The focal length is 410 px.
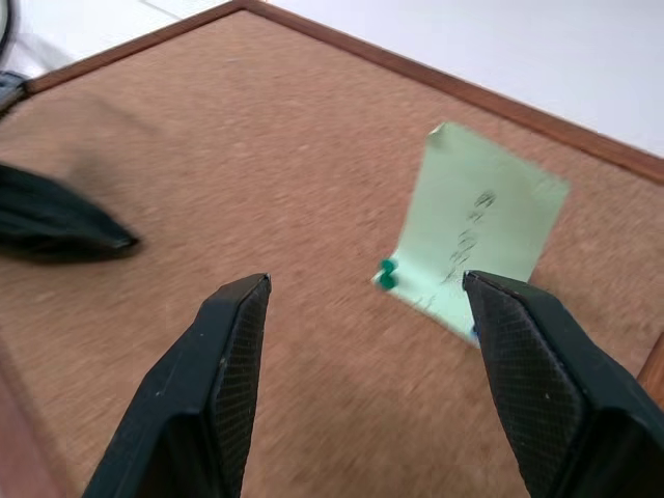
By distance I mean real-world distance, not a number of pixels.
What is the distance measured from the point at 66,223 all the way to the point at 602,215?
238mm

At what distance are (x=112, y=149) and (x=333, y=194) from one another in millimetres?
131

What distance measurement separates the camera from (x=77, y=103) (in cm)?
26.0

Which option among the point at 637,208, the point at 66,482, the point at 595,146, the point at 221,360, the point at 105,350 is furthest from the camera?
the point at 595,146

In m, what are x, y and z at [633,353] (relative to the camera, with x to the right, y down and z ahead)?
(0.107, 0.036, 0.142)

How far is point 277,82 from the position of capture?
26.6 centimetres

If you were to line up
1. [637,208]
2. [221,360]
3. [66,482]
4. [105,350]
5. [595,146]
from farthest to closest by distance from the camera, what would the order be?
[595,146] > [637,208] > [105,350] > [66,482] > [221,360]

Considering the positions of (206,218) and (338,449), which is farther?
(206,218)

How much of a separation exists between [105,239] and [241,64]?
0.17 meters

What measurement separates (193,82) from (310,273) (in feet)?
0.58

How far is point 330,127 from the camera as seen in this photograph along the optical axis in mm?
233

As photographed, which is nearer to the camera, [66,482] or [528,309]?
[528,309]

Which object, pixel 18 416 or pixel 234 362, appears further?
pixel 18 416

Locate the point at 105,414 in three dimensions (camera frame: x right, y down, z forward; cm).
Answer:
(-7.5, 5.6, 13.7)

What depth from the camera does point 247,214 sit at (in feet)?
0.63

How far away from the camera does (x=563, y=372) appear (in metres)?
0.06

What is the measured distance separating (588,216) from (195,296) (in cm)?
17.7

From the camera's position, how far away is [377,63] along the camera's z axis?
0.904 ft

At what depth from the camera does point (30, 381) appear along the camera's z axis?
0.476 feet

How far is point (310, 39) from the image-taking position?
0.30 m

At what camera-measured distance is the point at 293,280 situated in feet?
0.55

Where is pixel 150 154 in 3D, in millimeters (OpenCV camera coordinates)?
(-97, -53, 223)

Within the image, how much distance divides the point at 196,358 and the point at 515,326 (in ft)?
0.19
